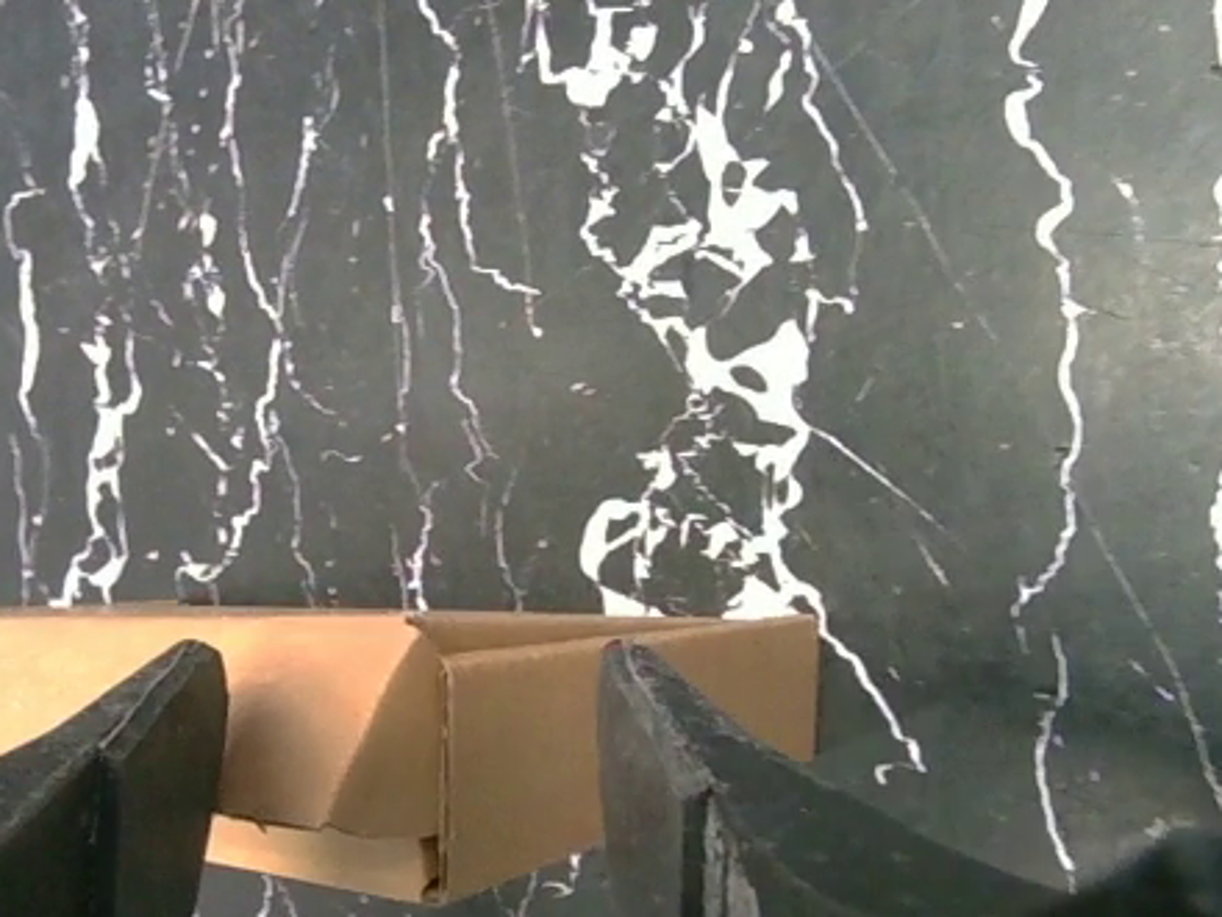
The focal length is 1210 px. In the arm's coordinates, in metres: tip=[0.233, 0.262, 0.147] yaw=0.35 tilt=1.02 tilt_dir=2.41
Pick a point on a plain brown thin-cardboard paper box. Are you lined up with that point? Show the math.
Plain brown thin-cardboard paper box: at (412, 718)
Where the gripper would land, going straight down: (408, 671)
Offset right in the picture ≈ 0.001 m
Offset up in the picture ≈ -0.006 m
Picture right, in the arm's axes = (cos(yaw), sin(yaw)) = (cos(0.35), sin(0.35)) = (0.939, 0.343)
Picture up, in the arm's axes = (-sin(yaw), cos(yaw)) = (-0.343, 0.939)
Move = offset right · picture right + offset up · picture up = 0.001 · (0.939, 0.343) + (-0.006) · (-0.343, 0.939) = (0.003, -0.005) m
New position = tip + move = (0.233, 0.262) + (0.003, -0.005) = (0.236, 0.257) m
Length of the move = √(0.003² + (-0.005)²) = 0.006 m
Lined up (within 0.02 m)? 0.006 < 0.02, so yes
